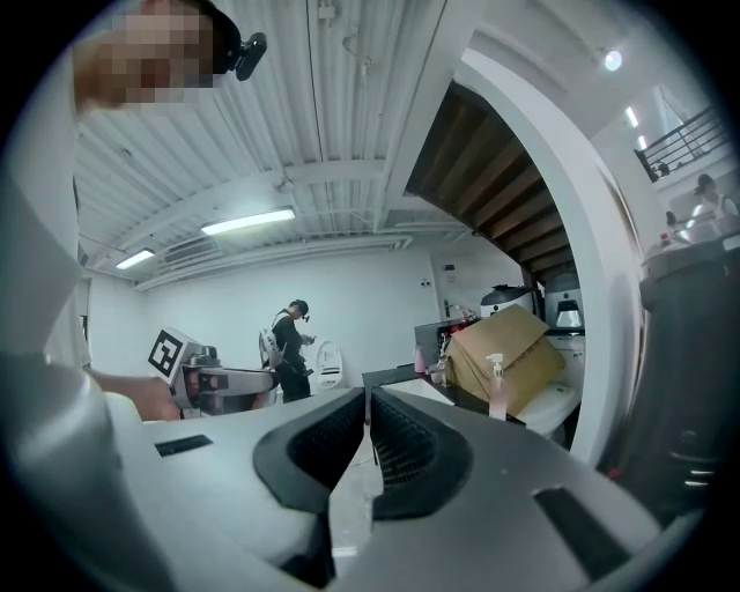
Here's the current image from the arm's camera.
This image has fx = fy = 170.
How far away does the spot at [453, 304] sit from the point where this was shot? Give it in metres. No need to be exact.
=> 3.20 m
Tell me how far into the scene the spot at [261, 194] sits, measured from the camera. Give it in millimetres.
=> 1605 mm
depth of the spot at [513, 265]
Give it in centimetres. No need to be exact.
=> 344 cm
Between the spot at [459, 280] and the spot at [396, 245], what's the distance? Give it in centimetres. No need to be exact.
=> 150 cm
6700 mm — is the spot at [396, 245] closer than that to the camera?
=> yes
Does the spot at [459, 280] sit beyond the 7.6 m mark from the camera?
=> no
